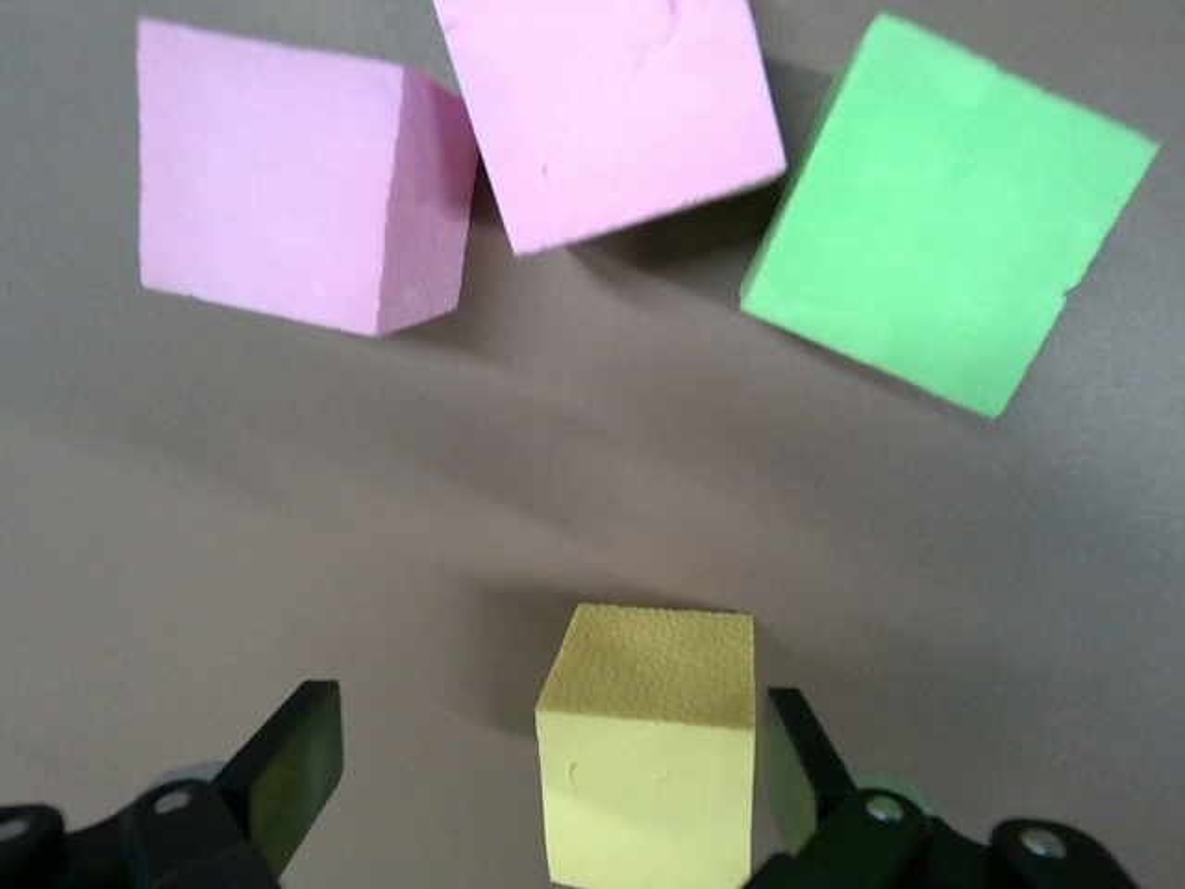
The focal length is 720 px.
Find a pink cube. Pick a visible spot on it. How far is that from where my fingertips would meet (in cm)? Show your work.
Where the fingertips would meet: at (553, 723), depth ≈ 16.4 cm
Pink cube: at (619, 112), depth ≈ 14.7 cm
Forward = object depth − fingertip depth = 14.7 − 16.4 = -1.7 cm
Right of the fingertips ≈ 1.5 cm
Down from the fingertips ≈ -13.2 cm
Distance = √(forward² + right² + down²) = √((-1.7)² + 1.5² + (-13.2)²) = 13.4 cm
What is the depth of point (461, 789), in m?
0.281
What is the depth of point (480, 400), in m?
0.232
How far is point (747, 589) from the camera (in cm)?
23.8
